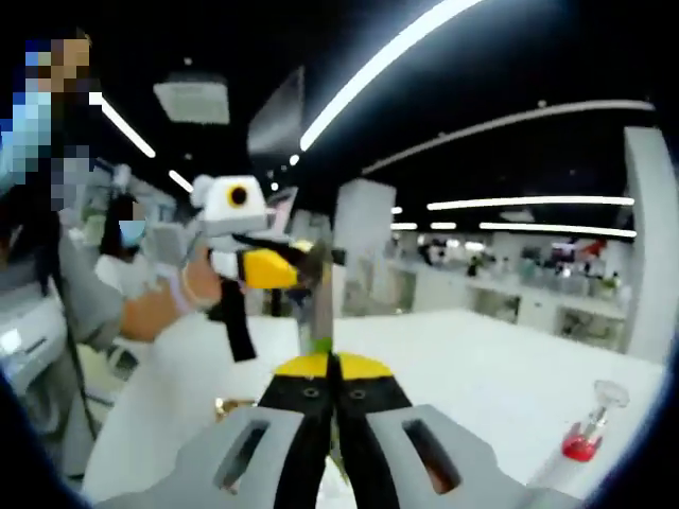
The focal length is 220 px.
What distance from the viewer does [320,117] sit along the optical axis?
243.2cm

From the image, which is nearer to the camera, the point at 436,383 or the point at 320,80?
the point at 436,383

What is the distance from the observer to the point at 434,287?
110.11 inches

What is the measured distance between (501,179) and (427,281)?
2.56 meters

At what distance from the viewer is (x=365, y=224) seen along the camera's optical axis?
489.3cm

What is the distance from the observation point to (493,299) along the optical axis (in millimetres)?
2558

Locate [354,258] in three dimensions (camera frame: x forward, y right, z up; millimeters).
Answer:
(4823, 385, -82)

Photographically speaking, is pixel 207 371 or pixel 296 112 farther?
pixel 296 112

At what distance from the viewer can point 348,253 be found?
484.0cm

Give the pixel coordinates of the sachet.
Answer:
(315, 302)

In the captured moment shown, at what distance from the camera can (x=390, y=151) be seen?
142.26 inches

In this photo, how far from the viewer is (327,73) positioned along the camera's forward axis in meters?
1.91

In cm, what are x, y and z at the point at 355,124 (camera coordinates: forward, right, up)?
(302.7, 29.0, 197.6)

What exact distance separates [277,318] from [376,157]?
13.198 feet

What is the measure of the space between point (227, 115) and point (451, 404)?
310.6 cm

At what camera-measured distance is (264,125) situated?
35.01 inches

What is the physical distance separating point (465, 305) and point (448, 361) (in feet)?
8.00

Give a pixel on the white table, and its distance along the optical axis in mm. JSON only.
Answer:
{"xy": [477, 361], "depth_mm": 424}

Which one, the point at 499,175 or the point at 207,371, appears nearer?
the point at 207,371
